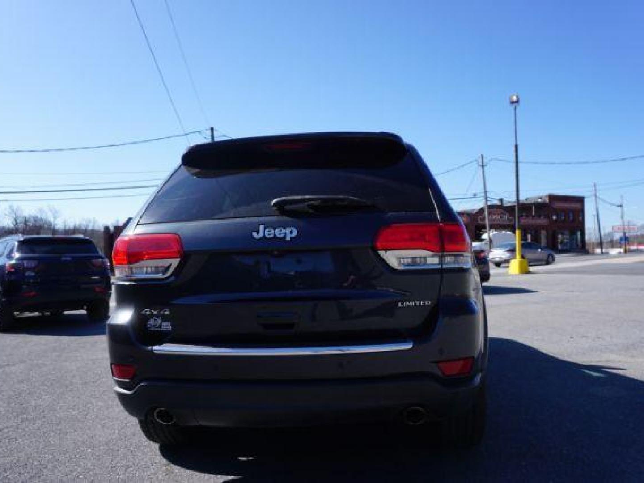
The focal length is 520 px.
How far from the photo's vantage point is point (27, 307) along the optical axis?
8.94 meters

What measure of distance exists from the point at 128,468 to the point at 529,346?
4.79 m

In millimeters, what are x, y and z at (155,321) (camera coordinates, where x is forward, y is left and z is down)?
(2606, 830, 400)

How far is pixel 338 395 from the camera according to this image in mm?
2368

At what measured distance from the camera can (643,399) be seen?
4.04 metres

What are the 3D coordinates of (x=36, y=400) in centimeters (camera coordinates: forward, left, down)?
(462, 251, 140)

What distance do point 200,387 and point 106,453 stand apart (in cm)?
134

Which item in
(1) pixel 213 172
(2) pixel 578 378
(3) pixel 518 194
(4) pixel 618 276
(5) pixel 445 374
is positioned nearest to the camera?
(5) pixel 445 374

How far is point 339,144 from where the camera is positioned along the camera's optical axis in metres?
2.87

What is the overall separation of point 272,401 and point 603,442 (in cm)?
221

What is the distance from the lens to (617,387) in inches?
173

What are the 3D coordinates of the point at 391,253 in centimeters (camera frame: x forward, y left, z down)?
(248, -33, 6)

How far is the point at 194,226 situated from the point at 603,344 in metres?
5.58

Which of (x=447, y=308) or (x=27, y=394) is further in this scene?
(x=27, y=394)

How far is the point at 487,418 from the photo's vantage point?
3.66 meters

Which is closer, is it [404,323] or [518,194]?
[404,323]

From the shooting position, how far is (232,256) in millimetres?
2563

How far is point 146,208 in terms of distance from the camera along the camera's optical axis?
2.92 meters

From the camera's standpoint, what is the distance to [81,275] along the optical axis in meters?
9.29

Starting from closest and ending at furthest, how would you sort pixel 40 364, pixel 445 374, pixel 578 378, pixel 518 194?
pixel 445 374 < pixel 578 378 < pixel 40 364 < pixel 518 194

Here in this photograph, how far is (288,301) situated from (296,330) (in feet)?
0.46

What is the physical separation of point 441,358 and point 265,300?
2.84ft

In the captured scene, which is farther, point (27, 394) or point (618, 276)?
point (618, 276)
